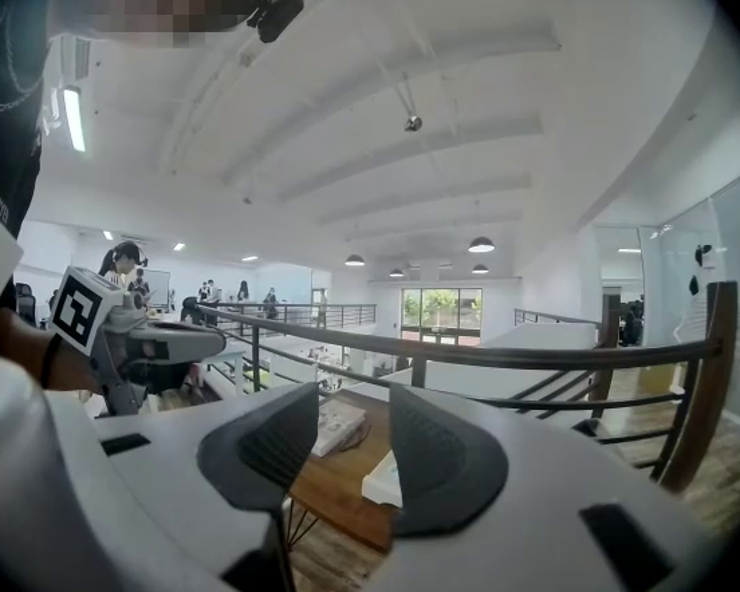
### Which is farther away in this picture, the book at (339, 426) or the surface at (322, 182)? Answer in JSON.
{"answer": "surface at (322, 182)"}

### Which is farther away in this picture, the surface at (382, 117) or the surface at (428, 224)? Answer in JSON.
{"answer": "surface at (428, 224)"}

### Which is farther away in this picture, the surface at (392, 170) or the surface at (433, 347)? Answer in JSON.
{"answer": "surface at (392, 170)"}

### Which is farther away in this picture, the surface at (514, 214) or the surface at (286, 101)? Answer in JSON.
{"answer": "surface at (514, 214)"}

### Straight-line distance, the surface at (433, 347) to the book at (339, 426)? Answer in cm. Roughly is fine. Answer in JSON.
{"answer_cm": 52}

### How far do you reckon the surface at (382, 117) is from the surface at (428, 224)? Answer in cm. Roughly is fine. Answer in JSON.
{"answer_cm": 372}

